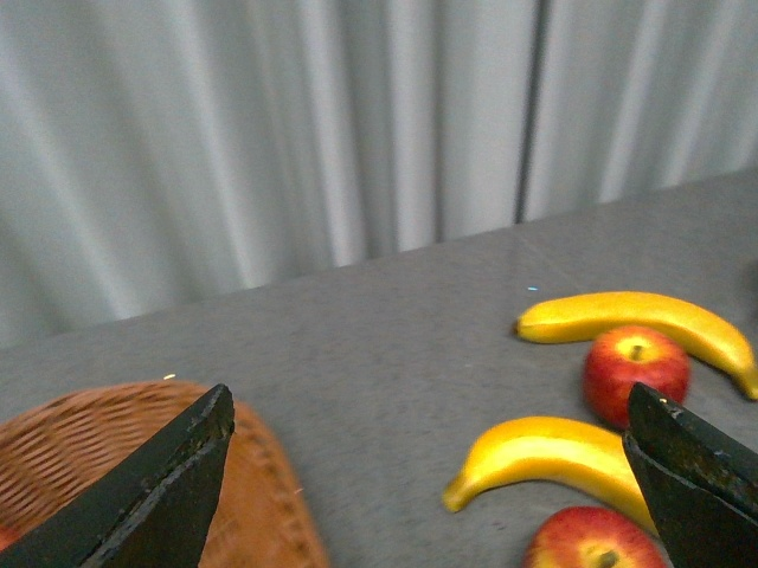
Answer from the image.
Operator: is the woven wicker basket at (62,444) to the right of the robot's gripper?
Robot: no
Operator: Relative to the banana at (575,318), tell me if the woven wicker basket at (62,444) is right or left in the image.
Robot: left
Operator: In the image, going from the woven wicker basket at (62,444) to the banana at (575,318), is the direction up or down?
Robot: up
